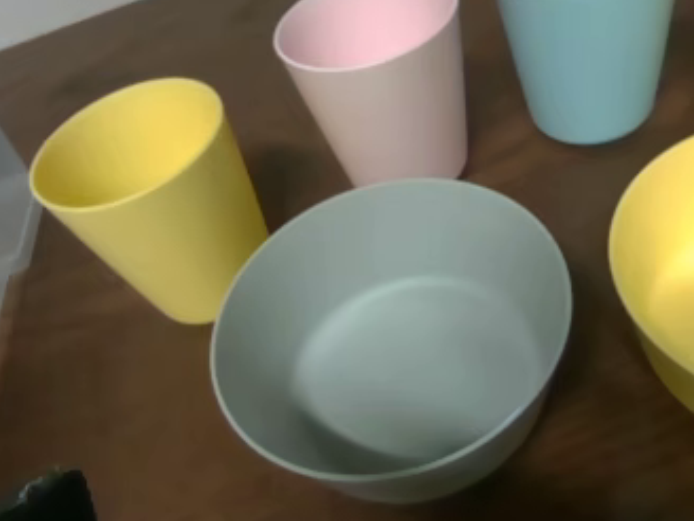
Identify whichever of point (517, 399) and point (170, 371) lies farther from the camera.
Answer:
point (170, 371)
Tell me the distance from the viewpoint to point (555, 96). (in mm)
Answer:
291
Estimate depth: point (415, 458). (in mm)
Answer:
232
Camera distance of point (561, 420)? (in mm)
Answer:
225
